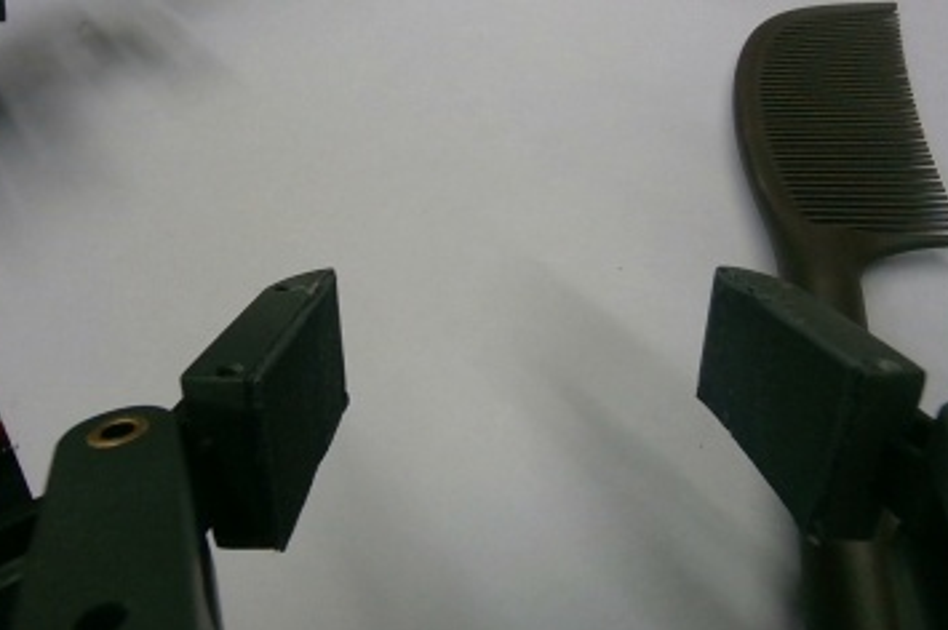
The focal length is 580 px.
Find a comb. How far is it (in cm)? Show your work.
Position in the image: (847, 185)
Endpoints: (753, 189), (925, 139)
Span in pixels = sqrt((925 - 753)^2 + (189 - 139)^2) = 179 px
Real span: about 5.3 cm
Distance from the camera = focal length * real span / span in pixels = 580 * 5.3 / 179 = 17.2 cm
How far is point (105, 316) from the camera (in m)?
0.231
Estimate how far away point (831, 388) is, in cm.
7.3
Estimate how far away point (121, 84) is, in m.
0.315
